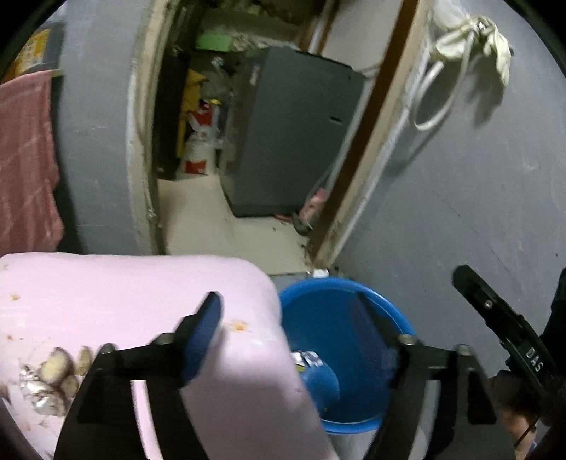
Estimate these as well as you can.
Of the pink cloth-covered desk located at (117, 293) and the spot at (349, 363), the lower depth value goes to the pink cloth-covered desk located at (117, 293).
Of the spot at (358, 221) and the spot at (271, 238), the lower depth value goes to the spot at (358, 221).
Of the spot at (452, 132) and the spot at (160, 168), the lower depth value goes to the spot at (452, 132).
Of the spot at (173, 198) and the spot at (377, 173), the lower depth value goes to the spot at (377, 173).
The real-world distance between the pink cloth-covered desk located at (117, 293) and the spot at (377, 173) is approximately 76.4 centimetres.
